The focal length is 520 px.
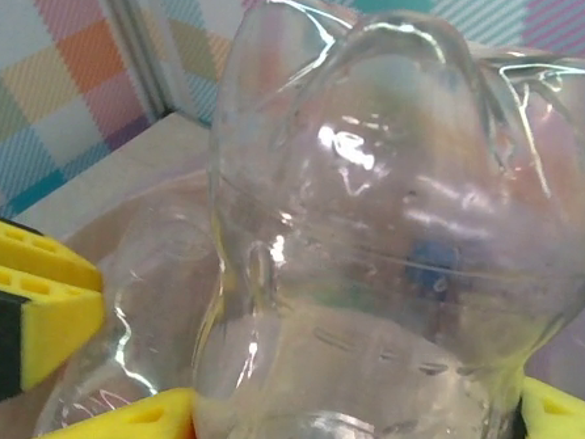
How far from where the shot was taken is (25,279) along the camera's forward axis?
0.661 ft

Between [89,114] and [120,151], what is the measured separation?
0.08m

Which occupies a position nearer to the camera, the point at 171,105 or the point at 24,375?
the point at 24,375

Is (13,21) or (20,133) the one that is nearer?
(13,21)

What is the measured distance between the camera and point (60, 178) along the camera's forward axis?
86.2 cm

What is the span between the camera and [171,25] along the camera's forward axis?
2.542ft

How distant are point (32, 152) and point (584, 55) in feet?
2.46

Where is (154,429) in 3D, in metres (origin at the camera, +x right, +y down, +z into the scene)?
(-0.020, 0.031, 0.077)

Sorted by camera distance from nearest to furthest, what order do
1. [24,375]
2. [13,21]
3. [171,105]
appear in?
[24,375], [13,21], [171,105]

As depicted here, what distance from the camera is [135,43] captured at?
839mm

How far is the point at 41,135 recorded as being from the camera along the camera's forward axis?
2.651 ft

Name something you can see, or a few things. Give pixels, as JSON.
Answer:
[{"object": "clear red-label bottle", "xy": [421, 232]}]

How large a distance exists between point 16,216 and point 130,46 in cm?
31.3

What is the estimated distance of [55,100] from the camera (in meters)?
0.80

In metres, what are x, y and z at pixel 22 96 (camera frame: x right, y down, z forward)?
(-0.381, -0.175, 0.762)

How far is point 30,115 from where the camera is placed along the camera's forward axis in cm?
78.4

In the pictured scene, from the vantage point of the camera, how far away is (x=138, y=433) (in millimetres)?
76

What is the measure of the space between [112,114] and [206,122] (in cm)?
15.7
